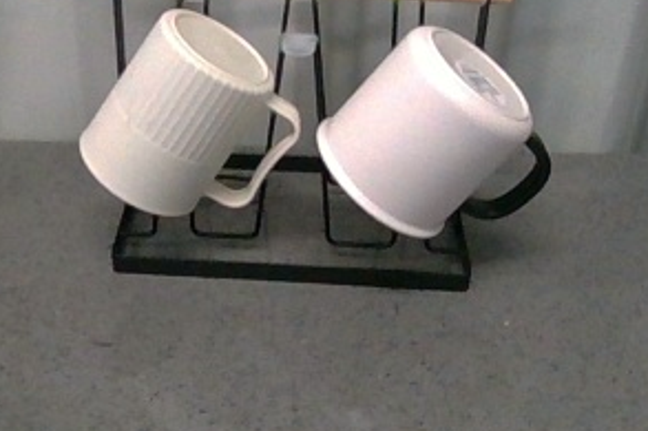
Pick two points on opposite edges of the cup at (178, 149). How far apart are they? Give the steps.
Actual span: about 11.9 cm
Opposite edges: (138, 208), (250, 47)
Span in pixels = sqrt((250 - 138)^2 + (208 - 47)^2) = 196 px
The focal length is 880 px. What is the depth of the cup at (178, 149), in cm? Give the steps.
Distance = focal length * actual span / span in pixels = 880 * 11.9 / 196 = 53.4 cm
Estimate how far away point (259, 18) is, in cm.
61.2
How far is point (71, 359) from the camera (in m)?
0.498
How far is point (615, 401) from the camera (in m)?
0.468
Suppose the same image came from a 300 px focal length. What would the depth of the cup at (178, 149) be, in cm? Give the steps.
Distance = focal length * actual span / span in pixels = 300 * 11.9 / 196 = 18.2 cm
